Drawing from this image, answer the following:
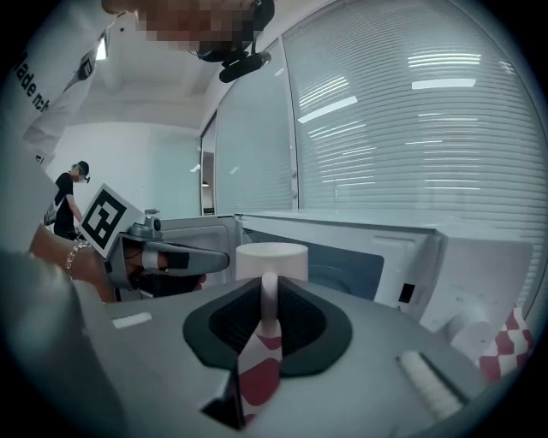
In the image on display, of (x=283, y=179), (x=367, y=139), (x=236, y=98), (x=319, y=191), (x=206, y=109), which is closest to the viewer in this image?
(x=367, y=139)

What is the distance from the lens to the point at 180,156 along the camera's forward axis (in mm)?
1892

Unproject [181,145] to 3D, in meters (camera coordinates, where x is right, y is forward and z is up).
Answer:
(-1.690, 1.876, 1.298)

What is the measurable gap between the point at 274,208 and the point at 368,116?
23.20 inches

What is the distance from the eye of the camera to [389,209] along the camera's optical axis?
1.083 ft

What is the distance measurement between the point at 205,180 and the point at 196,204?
483mm

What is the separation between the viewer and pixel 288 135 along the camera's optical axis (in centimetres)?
57.9

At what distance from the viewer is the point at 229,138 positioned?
1.08m

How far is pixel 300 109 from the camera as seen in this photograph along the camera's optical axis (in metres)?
0.52

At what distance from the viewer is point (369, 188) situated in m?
0.37

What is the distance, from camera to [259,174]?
777mm

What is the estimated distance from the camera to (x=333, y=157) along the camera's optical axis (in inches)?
17.73

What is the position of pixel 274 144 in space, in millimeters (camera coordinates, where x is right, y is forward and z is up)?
(3, 662, 406)

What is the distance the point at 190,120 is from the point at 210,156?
0.88 m

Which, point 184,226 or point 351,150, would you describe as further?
point 351,150

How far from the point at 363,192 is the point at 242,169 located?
2.668ft

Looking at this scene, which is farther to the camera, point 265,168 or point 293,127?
point 265,168

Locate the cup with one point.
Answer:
[270, 259]
